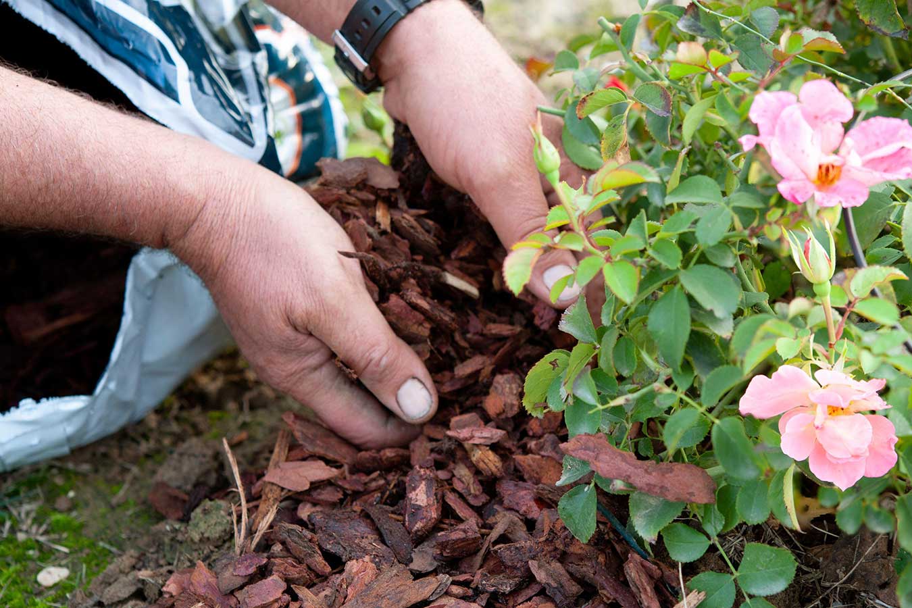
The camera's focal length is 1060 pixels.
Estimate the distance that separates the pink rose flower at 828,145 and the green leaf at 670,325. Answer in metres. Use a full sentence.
The pink rose flower at 828,145 and the green leaf at 670,325 sit about 0.110 m from each other.
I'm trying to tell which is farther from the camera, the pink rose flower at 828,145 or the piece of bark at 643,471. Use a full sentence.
As for the pink rose flower at 828,145 and the piece of bark at 643,471, the farther away is the piece of bark.
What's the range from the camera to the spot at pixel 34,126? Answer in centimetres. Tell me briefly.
The spot at pixel 34,126 sits 69.4 cm from the camera.
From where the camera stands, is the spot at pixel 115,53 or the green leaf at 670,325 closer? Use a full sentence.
Of the spot at pixel 115,53 and the green leaf at 670,325, the shallower in depth is the green leaf at 670,325.
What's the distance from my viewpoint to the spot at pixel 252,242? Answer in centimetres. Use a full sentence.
The spot at pixel 252,242 appears at a camera distance of 73.3 cm.
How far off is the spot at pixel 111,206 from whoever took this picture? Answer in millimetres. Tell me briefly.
The spot at pixel 111,206 sits 720 mm from the camera.
